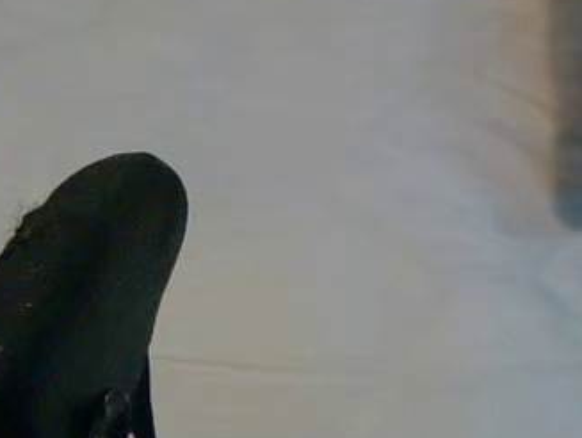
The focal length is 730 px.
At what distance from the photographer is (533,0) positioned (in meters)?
0.43

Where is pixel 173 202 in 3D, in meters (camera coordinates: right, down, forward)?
(-0.016, -0.002, 0.101)

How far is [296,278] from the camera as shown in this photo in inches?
12.99

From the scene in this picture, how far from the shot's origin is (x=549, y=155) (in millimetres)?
348

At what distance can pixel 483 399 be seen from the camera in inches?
10.98

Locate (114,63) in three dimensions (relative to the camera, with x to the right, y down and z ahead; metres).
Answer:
(-0.110, -0.098, 0.464)

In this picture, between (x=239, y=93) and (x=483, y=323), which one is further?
(x=239, y=93)

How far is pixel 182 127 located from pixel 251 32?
0.298 ft

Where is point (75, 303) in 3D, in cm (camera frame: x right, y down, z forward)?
(-2.0, 0.8, 7.0)

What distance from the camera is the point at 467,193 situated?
0.34m

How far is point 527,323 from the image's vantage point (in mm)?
294

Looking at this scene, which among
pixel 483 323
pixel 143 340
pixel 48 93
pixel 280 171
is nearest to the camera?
pixel 143 340

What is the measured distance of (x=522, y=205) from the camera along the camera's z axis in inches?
13.07

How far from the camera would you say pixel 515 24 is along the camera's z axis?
0.42 m

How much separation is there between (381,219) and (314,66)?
128 millimetres

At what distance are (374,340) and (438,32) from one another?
0.21 meters

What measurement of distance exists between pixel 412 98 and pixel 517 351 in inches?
6.26

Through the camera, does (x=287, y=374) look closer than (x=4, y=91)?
Yes

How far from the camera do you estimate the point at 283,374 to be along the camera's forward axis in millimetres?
301

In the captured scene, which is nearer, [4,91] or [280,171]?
[280,171]

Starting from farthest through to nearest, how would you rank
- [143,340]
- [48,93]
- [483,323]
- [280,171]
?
[48,93]
[280,171]
[483,323]
[143,340]

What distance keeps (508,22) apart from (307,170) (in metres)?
0.16

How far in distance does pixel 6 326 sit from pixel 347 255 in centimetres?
27.2
